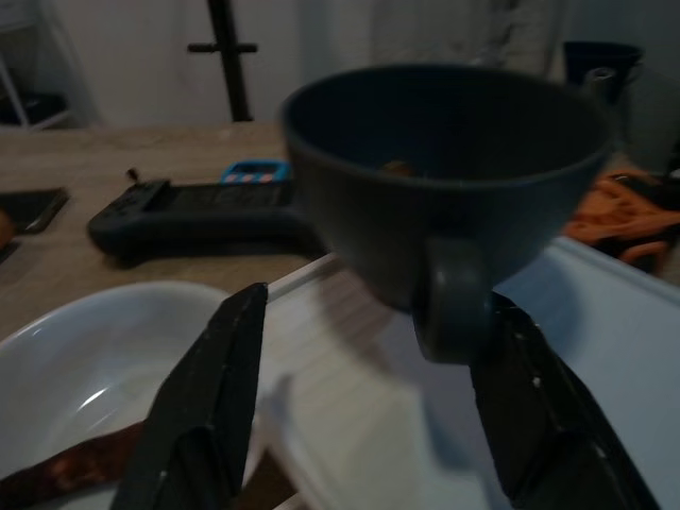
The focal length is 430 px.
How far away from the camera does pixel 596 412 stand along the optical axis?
70mm

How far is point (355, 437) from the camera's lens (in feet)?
0.416

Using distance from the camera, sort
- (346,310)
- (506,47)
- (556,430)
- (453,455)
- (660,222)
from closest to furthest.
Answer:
1. (556,430)
2. (453,455)
3. (346,310)
4. (660,222)
5. (506,47)

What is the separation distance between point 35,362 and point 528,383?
262 millimetres

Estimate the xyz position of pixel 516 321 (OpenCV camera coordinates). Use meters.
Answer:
(0.034, 0.014, 0.086)

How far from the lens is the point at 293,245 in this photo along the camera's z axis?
0.371 metres

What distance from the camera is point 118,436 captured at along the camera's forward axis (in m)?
0.217

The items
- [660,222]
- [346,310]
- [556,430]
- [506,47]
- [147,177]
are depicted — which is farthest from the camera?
[147,177]

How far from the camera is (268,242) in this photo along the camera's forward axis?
0.375 m

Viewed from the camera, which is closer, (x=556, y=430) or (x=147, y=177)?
(x=556, y=430)

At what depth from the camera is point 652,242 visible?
237 millimetres

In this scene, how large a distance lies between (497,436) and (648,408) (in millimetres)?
74

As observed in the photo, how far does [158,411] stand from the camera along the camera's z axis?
69 mm

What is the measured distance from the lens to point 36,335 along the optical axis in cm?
24.3

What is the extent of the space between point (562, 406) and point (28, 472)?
0.801 ft

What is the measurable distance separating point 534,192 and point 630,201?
0.195 meters

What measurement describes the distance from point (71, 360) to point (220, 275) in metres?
0.122

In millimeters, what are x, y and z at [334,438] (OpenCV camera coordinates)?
(-3, 54, 127)

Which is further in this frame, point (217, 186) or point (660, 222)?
point (217, 186)

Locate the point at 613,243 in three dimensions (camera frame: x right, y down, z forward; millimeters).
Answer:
(144, -4, 233)

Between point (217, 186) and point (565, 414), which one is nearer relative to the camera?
point (565, 414)

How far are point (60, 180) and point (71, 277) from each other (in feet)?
0.678

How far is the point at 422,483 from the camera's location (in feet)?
0.377
